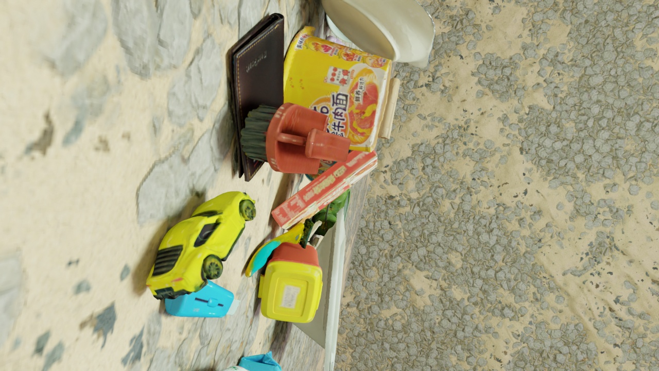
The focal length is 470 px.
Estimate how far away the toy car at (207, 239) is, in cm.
32.9
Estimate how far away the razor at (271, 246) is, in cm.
58.0
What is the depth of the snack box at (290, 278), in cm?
64.0
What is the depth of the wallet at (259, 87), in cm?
42.2
